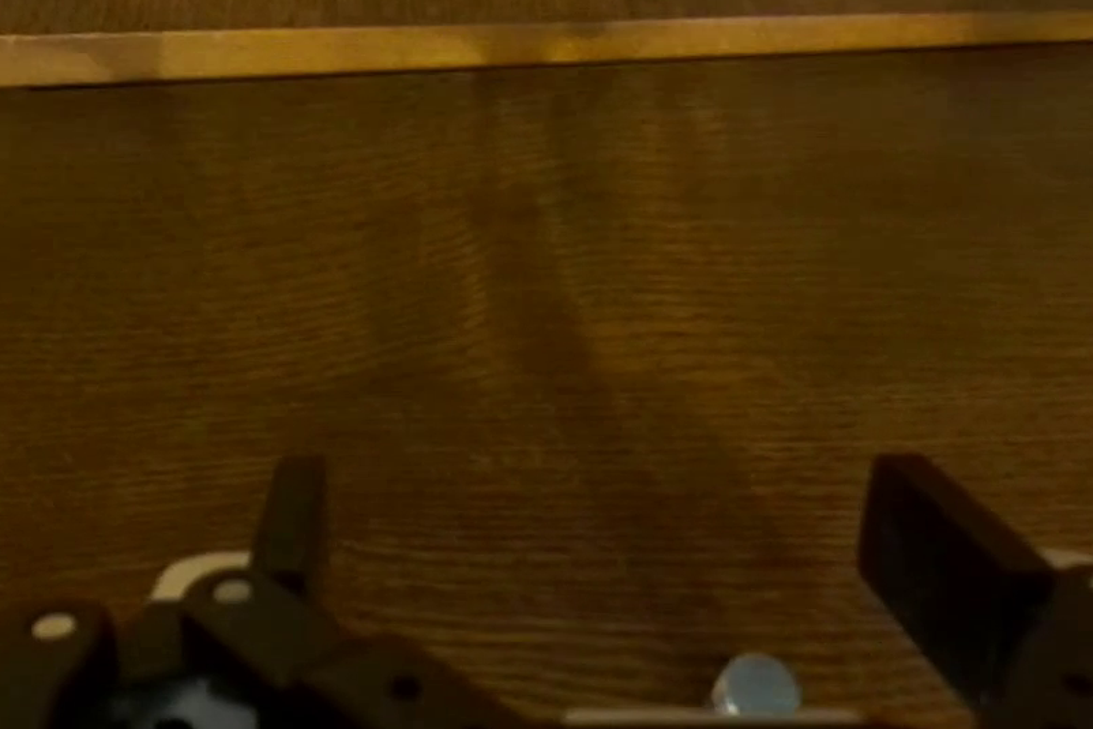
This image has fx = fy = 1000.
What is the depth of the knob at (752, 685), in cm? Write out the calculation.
Physical size ≈ 1.4 cm
Edges: (713, 685), (800, 685)
Size in pixels = 800 − 713 = 87 px
Distance from the camera = focal length × physical size / size in pixels = 1000 × 1.4 / 87 = 16.1 cm
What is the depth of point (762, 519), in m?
0.187
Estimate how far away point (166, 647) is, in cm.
11.4
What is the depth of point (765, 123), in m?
0.249
